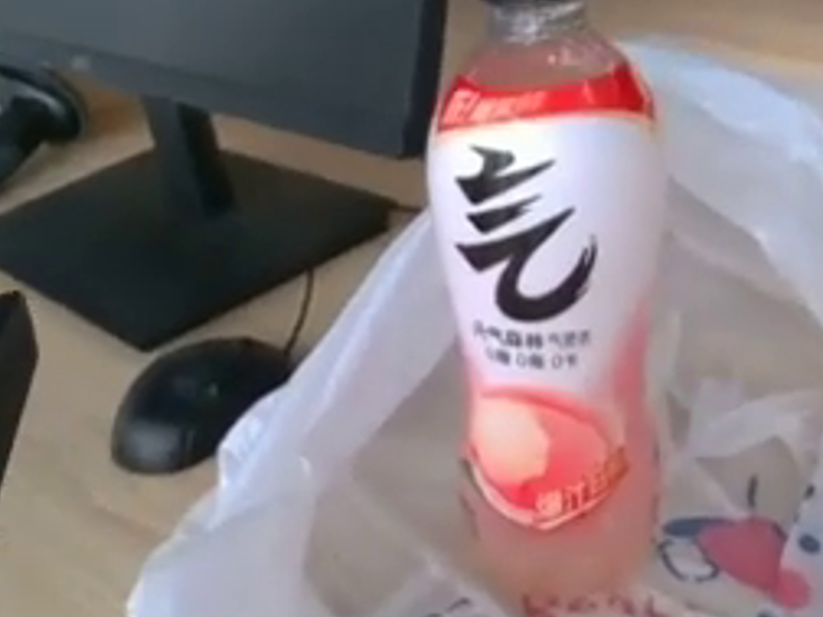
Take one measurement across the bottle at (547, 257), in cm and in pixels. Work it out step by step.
Real span ≈ 6.0 cm
Edge pixels: (442, 257), (658, 257)
Span in the image = 658 - 442 = 216 px
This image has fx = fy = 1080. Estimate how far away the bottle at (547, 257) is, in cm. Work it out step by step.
Depth = focal length · real span / span in the image = 1080 · 6.0 / 216 = 30.0 cm
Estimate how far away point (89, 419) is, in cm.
49.8
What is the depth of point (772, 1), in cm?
54.5
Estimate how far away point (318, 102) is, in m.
0.46
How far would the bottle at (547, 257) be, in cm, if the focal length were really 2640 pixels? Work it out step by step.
Depth = focal length · real span / span in the image = 2640 · 6.0 / 216 = 73.3 cm
